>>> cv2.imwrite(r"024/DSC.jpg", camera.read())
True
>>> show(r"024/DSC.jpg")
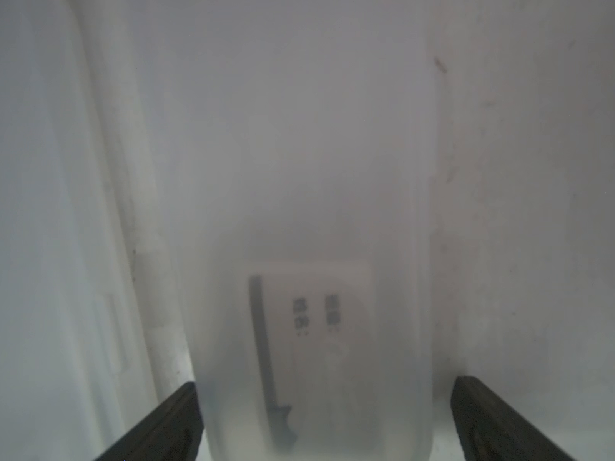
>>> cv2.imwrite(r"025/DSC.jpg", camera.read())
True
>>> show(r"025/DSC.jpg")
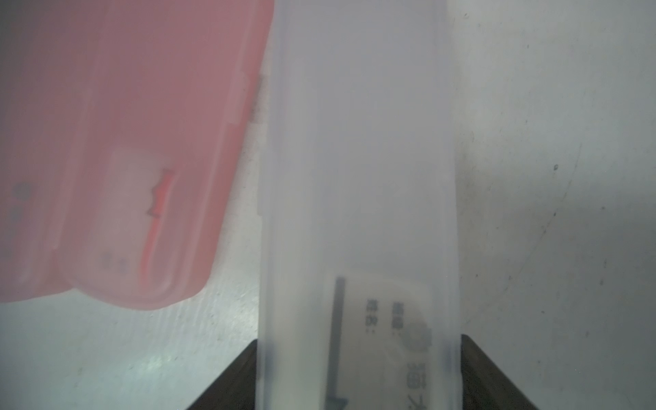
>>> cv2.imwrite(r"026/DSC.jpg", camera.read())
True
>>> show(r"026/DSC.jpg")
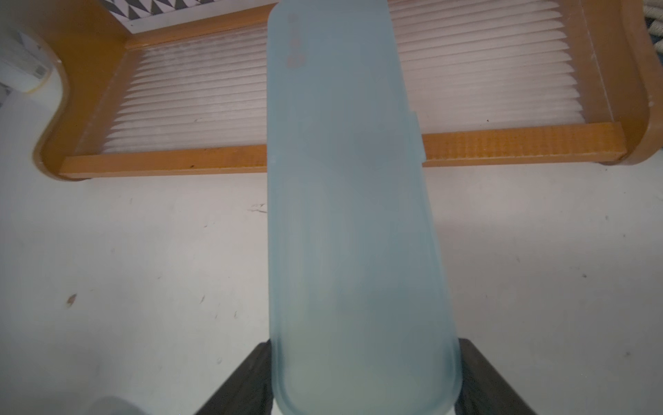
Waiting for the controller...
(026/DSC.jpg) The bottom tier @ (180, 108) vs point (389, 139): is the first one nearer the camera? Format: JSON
{"answer": false}
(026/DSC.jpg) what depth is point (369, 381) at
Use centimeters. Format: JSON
{"answer_cm": 8.0}
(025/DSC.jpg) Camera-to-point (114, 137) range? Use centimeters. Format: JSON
{"answer_cm": 12.2}
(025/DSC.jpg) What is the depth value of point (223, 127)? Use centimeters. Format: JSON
{"answer_cm": 11.8}
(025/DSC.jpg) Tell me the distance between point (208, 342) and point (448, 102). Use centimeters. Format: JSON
{"answer_cm": 17.1}
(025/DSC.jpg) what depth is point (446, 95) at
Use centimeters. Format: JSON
{"answer_cm": 12.1}
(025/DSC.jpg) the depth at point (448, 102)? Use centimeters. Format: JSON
{"answer_cm": 12.1}
